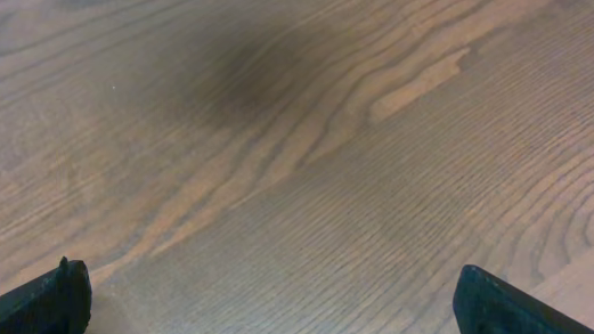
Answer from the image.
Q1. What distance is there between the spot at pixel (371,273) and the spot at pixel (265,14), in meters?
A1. Around 0.261 meters.

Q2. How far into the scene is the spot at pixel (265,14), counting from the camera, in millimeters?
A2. It's 362 millimeters away.

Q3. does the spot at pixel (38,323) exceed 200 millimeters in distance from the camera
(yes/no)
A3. No.

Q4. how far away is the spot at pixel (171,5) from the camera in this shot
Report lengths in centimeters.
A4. It's roughly 36.0 centimeters from the lens.

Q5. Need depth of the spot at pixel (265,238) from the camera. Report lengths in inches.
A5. It's roughly 12.2 inches from the lens.

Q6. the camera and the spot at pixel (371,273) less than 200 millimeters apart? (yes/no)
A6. No.

